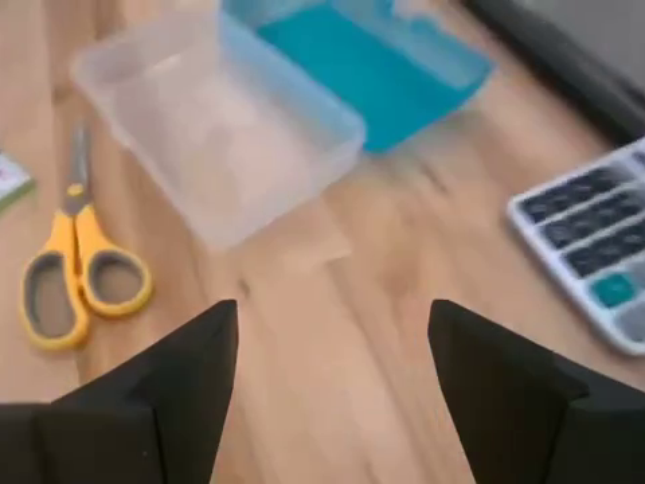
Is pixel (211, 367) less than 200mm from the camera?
Yep.
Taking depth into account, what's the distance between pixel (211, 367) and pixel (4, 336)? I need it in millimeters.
237mm.
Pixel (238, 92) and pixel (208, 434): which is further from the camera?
Pixel (238, 92).
